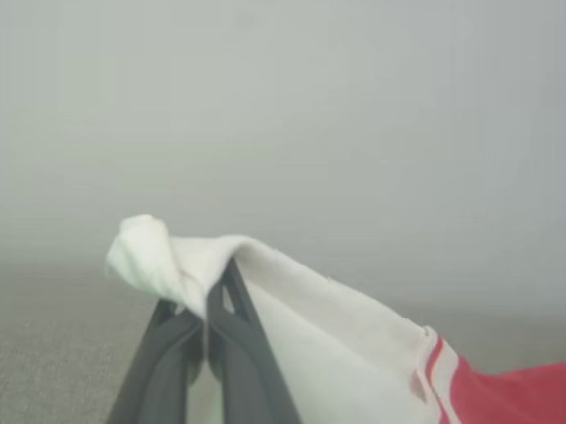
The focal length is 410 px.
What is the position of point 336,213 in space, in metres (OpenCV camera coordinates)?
(0.071, 0.002, 0.573)

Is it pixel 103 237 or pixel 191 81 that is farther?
pixel 103 237

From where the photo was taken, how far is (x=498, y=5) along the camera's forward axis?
19.65 inches

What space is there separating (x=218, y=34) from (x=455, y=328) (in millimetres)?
409

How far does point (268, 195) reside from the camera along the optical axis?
543mm

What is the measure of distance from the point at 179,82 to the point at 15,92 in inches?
7.58

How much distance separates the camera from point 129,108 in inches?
18.32

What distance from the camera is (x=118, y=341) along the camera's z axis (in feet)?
1.041

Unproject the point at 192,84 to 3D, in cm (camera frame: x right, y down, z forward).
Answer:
(-10.6, -14.9, 46.8)

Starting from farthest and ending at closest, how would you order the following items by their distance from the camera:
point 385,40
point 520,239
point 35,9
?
point 520,239 > point 385,40 > point 35,9

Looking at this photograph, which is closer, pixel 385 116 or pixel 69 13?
pixel 69 13

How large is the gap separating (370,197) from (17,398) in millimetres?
465

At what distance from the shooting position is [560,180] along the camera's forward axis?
617mm

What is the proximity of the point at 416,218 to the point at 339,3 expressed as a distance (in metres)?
0.300

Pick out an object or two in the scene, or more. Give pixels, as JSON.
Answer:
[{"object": "white sleeve", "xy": [157, 258]}]

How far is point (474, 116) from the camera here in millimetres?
552

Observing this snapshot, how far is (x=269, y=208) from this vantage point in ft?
1.806

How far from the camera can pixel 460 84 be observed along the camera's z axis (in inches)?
20.89
